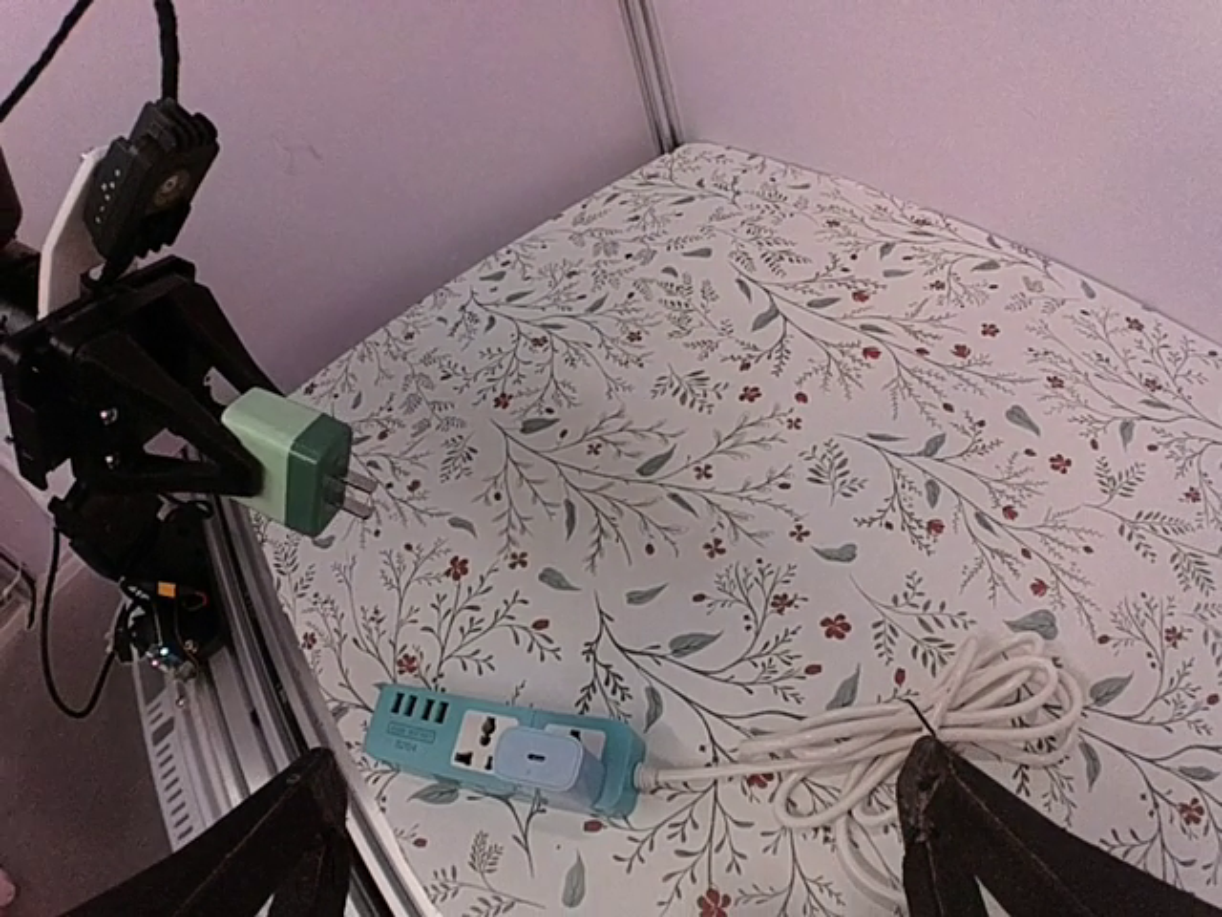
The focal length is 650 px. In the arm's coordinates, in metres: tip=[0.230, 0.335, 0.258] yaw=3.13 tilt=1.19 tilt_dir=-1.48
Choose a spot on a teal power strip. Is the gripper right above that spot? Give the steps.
Teal power strip: pixel (443, 736)
Spot straight below the gripper: (745, 887)
Offset right in the picture: about -0.155 m
Offset up in the picture: about 0.085 m
Picture right, in the arm's axes = (cos(yaw), sin(yaw)) = (cos(3.13), sin(3.13)) = (-1.000, 0.012)
Picture up, in the arm's axes = (-sin(yaw), cos(yaw)) = (-0.012, -1.000)
Move = offset right * picture right + offset up * picture up = -0.155 * (-1.000, 0.012) + 0.085 * (-0.012, -1.000) = (0.154, -0.087) m
Goal = tip + move = (0.230, 0.335) + (0.154, -0.087) = (0.384, 0.248) m
Distance to move = sqrt(0.154^2 + (-0.087)^2) = 0.177 m
Lined up (within 0.02 m)? 0.177 >= 0.02, so no
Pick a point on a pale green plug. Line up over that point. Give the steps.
Pale green plug: pixel (298, 444)
Spot straight below the gripper: (745, 887)
Offset right in the picture: about -0.111 m
Offset up in the picture: about 0.114 m
Picture right, in the arm's axes = (cos(yaw), sin(yaw)) = (cos(3.13), sin(3.13)) = (-1.000, 0.012)
Picture up, in the arm's axes = (-sin(yaw), cos(yaw)) = (-0.012, -1.000)
Move = offset right * picture right + offset up * picture up = -0.111 * (-1.000, 0.012) + 0.114 * (-0.012, -1.000) = (0.110, -0.115) m
Goal = tip + move = (0.230, 0.335) + (0.110, -0.115) = (0.340, 0.220) m
Distance to move = sqrt(0.110^2 + (-0.115)^2) = 0.159 m
Lined up already (within 0.02 m)? 0.159 >= 0.02, so no
